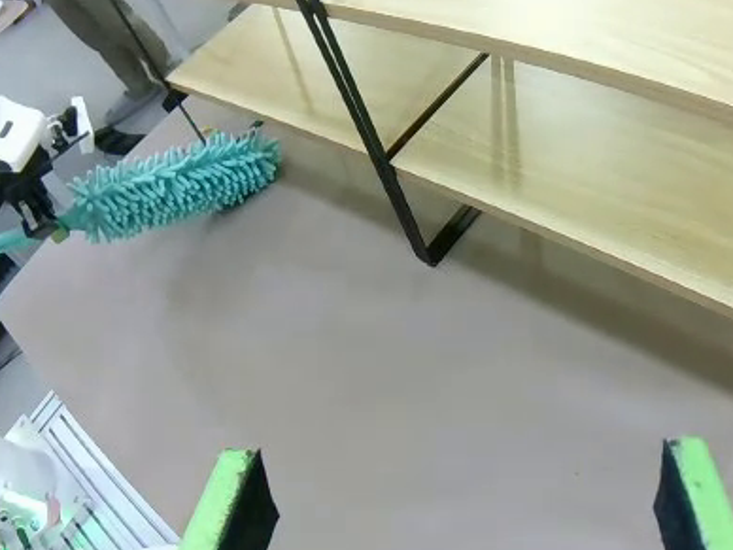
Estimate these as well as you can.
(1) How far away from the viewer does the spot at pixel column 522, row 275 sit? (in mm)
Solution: 701 mm.
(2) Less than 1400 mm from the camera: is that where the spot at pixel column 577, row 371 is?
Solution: Yep.
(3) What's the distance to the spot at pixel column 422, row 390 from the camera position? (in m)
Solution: 0.663 m.
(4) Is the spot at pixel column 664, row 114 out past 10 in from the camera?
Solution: Yep.
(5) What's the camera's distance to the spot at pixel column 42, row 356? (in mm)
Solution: 885 mm.
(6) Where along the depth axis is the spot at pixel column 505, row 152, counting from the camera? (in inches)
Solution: 23.2 in.
